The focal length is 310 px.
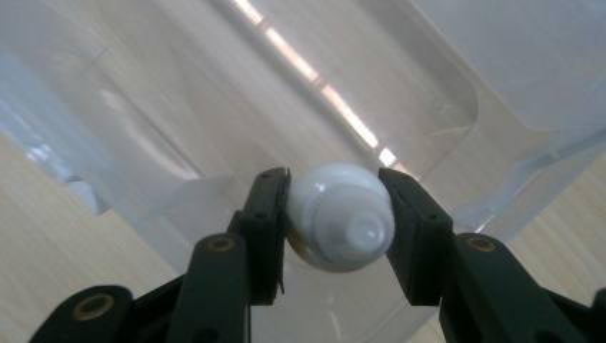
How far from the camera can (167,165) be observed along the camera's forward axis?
0.212m

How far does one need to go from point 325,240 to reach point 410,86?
168 mm

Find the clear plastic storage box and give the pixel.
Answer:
(436, 107)

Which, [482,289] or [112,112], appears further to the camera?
[112,112]

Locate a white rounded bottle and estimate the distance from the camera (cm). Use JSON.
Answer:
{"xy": [340, 226], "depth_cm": 7.5}

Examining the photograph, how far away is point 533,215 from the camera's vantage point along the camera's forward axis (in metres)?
0.216

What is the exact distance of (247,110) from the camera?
21.1 centimetres

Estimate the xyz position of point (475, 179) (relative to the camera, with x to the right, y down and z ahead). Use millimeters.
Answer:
(120, 6, 215)

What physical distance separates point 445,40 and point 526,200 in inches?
4.93

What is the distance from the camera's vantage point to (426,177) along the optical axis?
215mm

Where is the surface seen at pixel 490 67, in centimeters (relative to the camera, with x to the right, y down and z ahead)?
(13.0, -7.1, 21.2)

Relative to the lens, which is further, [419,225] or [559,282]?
[559,282]

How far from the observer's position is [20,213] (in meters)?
0.214

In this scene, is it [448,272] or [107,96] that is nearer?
[448,272]

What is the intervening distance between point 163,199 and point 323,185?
0.165 metres

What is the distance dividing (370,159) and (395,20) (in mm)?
95

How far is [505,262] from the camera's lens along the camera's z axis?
63 millimetres

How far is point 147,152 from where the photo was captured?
0.694 feet

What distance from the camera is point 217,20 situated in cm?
20.8
